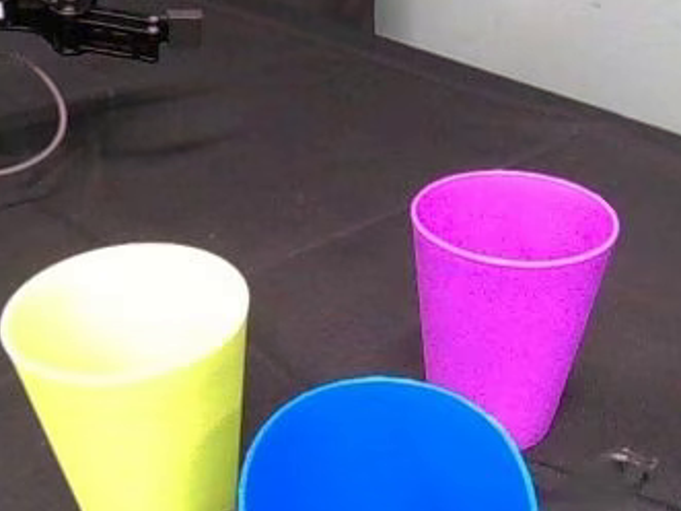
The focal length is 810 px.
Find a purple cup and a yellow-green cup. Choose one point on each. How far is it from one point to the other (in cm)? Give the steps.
Purple cup: at (519, 295), depth ≈ 23.1 cm
Yellow-green cup: at (122, 341), depth ≈ 24.1 cm
Gap across the image ≈ 11.6 cm
Depth gap = 24.1 - 23.1 = 1.0 cm
Total distance = √(gap across the image² + depth gap²) = √(11.6² + 1.0²) = 11.6 cm
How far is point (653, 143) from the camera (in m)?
0.501
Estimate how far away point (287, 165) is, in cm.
48.0
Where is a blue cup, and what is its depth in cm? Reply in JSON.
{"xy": [387, 497], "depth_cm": 18.6}
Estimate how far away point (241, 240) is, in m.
0.405
